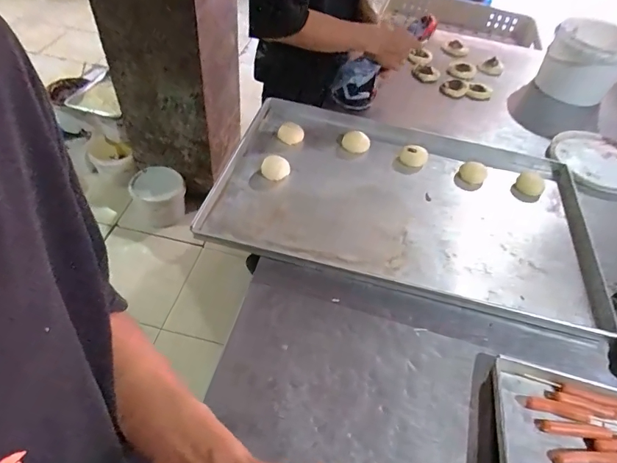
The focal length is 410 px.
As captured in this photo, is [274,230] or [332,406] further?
[274,230]

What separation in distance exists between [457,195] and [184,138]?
1229mm

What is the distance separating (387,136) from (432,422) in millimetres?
634

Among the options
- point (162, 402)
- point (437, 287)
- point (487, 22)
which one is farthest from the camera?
point (487, 22)

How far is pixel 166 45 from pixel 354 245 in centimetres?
109.1

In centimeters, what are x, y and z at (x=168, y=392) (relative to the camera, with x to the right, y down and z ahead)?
(-10.9, 12.6, 32.1)

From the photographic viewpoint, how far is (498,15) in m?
1.722

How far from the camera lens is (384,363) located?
61.1cm

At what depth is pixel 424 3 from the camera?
1877mm

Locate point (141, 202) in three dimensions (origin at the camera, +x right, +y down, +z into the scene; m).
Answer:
(-0.755, -0.133, 1.848)

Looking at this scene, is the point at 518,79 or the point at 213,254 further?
the point at 213,254

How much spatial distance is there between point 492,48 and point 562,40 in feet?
1.035

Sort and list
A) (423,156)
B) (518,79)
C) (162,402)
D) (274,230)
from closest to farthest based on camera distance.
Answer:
1. (162,402)
2. (274,230)
3. (423,156)
4. (518,79)

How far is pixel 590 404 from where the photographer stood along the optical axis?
1.915ft

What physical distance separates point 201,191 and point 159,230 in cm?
25.8

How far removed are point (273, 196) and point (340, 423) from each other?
43.8cm

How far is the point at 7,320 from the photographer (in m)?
0.194

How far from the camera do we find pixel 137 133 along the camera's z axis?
1810 millimetres

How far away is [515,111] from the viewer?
1.319 meters

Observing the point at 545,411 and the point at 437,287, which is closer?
the point at 545,411

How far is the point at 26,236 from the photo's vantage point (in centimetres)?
20.7

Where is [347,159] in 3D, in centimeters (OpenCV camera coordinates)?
(8.8, -16.3, 92.2)

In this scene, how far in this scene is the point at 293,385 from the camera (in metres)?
0.571
